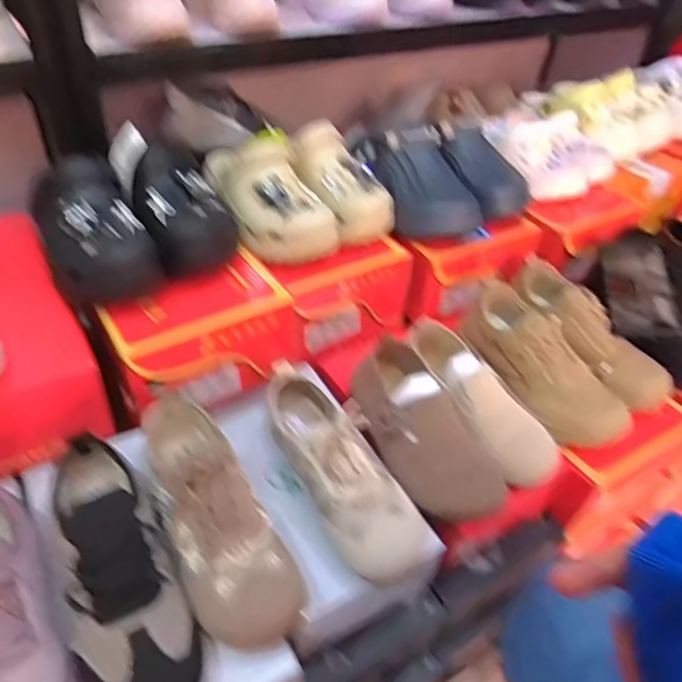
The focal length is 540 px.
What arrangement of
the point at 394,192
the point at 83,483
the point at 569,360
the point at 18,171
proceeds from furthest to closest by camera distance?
1. the point at 18,171
2. the point at 394,192
3. the point at 569,360
4. the point at 83,483

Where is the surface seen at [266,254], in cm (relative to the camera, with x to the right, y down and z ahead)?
(-8.7, -9.8, 61.6)

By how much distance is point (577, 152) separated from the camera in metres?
0.831

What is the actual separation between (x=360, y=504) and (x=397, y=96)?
0.913 meters

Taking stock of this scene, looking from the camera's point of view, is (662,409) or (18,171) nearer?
(662,409)

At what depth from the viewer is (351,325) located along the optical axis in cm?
70.8

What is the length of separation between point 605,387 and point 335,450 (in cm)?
33.3

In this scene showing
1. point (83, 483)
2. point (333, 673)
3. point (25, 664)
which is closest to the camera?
point (25, 664)

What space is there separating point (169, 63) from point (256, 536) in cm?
62.7

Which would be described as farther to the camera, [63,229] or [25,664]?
[63,229]

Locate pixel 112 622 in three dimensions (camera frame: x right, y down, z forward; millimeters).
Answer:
(-161, 198, 369)

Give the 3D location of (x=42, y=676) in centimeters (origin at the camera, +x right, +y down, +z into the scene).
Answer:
(-19.6, 22.0, 34.1)

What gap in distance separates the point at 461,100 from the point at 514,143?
1.218ft

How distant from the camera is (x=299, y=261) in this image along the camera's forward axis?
2.016 ft

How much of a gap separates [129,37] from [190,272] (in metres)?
0.370

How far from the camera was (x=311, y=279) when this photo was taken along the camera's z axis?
62.7 cm

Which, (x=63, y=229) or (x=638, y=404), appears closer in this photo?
(x=63, y=229)

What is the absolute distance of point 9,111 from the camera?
868mm

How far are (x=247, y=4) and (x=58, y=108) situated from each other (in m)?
0.304

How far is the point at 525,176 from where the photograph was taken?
2.593ft

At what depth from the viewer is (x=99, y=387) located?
1.637ft

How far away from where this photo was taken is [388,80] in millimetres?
1109

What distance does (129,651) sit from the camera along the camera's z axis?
361 mm
